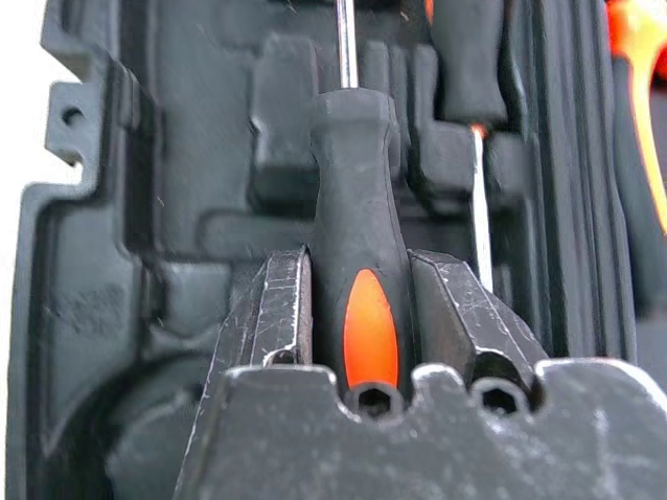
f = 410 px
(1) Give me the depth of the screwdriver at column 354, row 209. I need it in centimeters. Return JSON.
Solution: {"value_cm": 8.6}
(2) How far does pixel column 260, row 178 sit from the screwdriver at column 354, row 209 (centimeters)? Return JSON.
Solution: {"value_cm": 3.8}
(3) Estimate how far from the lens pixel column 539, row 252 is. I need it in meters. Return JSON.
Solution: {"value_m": 0.120}
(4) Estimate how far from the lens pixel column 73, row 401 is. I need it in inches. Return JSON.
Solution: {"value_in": 3.9}
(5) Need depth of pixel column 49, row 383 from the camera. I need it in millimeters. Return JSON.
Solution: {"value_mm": 97}
